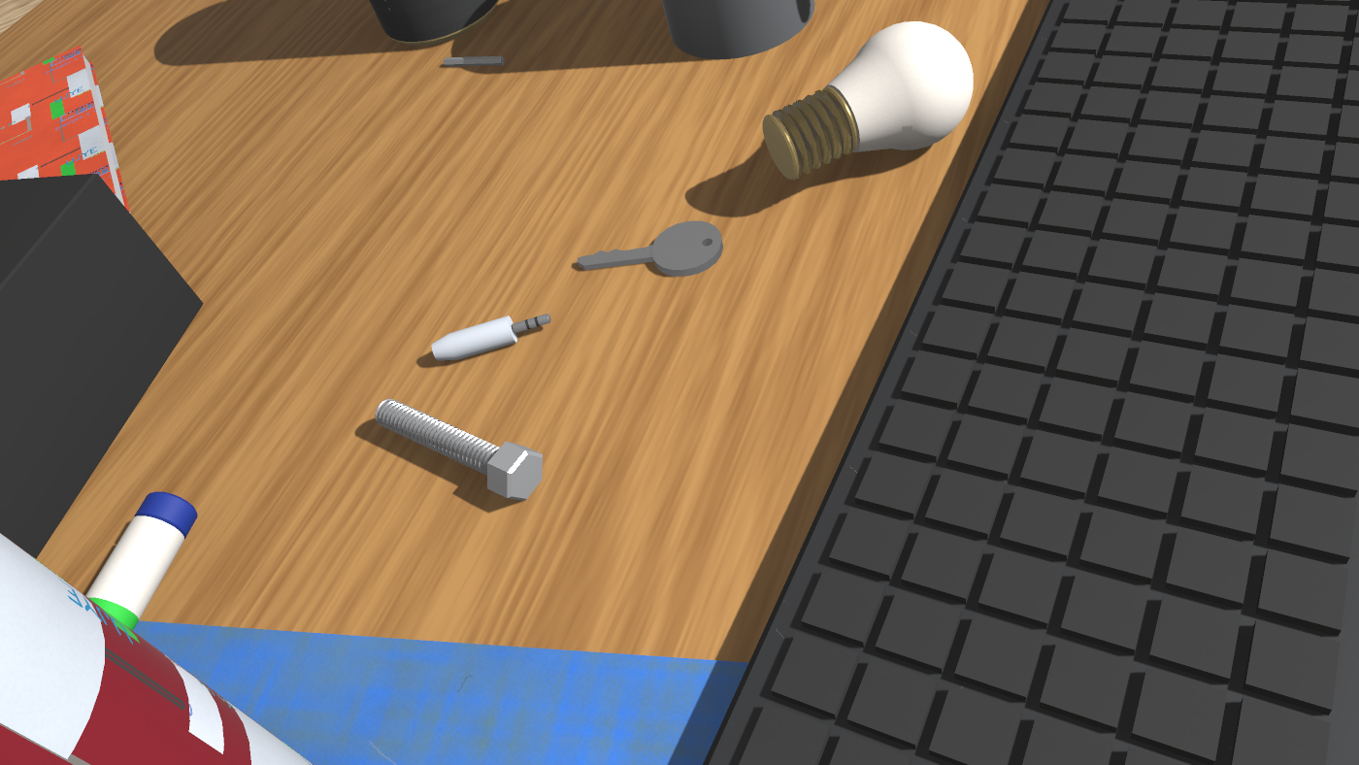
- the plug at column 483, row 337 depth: 35.6 cm
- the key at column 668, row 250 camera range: 37.1 cm
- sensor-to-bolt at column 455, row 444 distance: 32.1 cm
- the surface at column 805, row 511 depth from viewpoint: 29.0 cm
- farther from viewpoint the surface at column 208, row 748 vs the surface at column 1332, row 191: the surface at column 1332, row 191
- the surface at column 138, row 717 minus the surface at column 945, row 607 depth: -5.4 cm
